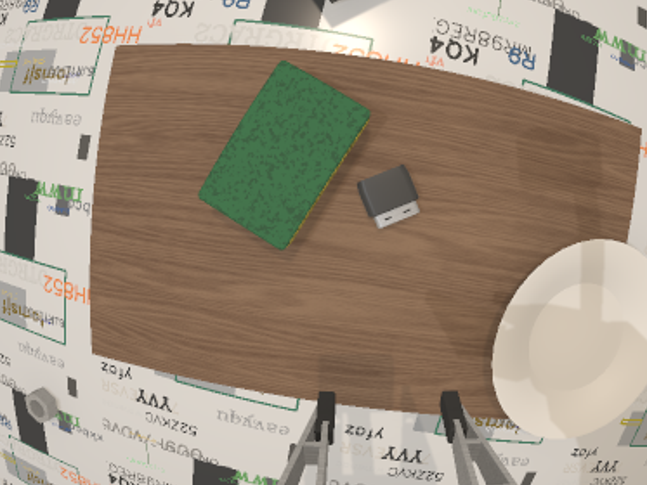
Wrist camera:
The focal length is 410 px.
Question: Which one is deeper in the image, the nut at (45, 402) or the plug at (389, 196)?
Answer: The nut

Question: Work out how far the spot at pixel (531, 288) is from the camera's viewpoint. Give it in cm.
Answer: 22.5 cm

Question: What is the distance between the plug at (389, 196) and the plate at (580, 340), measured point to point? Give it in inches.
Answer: 6.5 in

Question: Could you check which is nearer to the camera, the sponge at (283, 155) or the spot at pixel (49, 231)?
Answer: The sponge at (283, 155)

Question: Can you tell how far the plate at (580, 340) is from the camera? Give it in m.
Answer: 0.239 m

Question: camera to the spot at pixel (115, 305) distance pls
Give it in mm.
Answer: 262 mm

